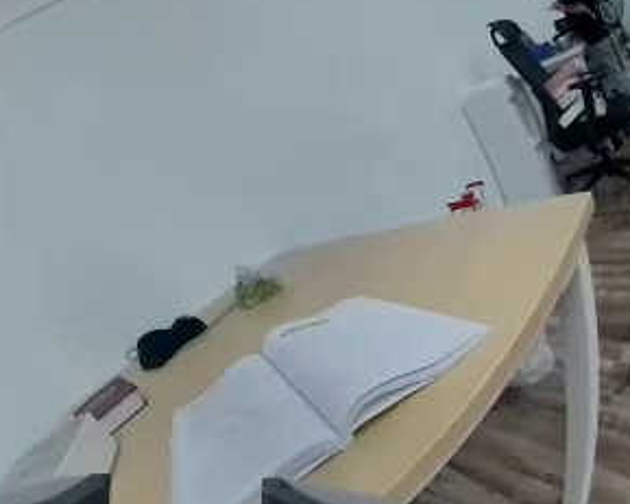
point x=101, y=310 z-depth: 36.6 inches
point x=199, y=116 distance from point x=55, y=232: 27.8 inches
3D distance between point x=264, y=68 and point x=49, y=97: 35.6 inches
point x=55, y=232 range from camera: 34.7 inches
